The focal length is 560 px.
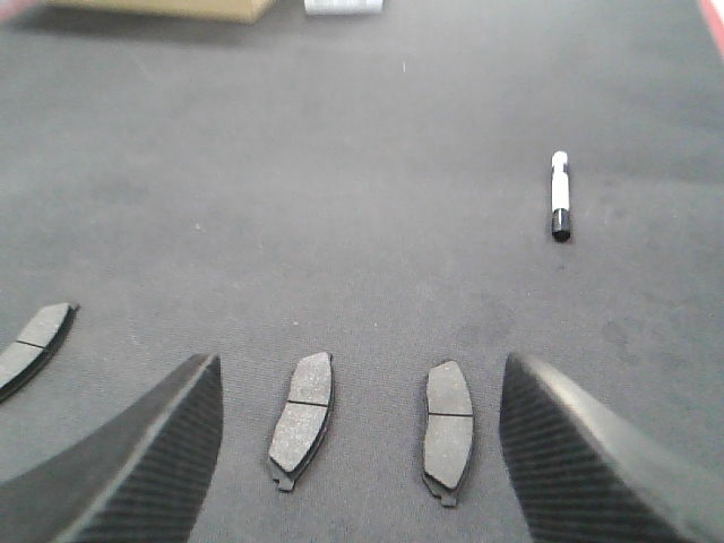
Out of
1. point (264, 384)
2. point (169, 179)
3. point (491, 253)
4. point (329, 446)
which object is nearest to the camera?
point (329, 446)

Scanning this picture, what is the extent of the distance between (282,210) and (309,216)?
1.27 inches

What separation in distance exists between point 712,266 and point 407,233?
0.28m

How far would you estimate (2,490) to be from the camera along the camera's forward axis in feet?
0.27

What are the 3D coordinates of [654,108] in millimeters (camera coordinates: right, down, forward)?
(377, -187, 726)

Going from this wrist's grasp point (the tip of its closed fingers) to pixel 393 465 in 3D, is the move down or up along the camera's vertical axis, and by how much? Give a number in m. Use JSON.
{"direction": "down", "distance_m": 0.121}

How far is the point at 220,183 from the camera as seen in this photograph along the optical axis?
65.5 cm

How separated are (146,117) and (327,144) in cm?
26.7

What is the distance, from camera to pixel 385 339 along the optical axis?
0.48 meters

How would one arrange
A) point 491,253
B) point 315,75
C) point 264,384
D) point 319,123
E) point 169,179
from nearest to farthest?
1. point 264,384
2. point 491,253
3. point 169,179
4. point 319,123
5. point 315,75

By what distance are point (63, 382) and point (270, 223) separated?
243 millimetres

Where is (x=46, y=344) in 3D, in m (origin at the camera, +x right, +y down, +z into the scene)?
(-0.267, 0.078, 0.479)

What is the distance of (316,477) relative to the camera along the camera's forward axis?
15.58 inches

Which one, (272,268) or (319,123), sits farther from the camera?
(319,123)

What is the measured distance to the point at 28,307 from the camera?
1.732ft

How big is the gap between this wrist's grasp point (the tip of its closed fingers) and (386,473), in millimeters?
302

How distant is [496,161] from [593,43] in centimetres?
35.7

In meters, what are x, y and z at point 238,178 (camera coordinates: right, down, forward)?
(-0.145, -0.089, 0.661)

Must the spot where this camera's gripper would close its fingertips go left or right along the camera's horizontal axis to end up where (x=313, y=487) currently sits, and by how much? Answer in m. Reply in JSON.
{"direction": "left", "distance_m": 0.033}

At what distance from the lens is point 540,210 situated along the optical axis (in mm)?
589

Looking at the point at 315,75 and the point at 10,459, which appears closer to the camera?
the point at 10,459

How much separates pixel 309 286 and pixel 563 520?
44.8cm

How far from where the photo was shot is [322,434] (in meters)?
0.41

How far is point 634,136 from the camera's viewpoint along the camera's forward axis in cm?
68.2

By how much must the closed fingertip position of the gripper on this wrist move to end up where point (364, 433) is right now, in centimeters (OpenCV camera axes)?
(0.3, 10.5, 29.7)

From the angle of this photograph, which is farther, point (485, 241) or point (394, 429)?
point (485, 241)

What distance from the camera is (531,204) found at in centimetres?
60.0
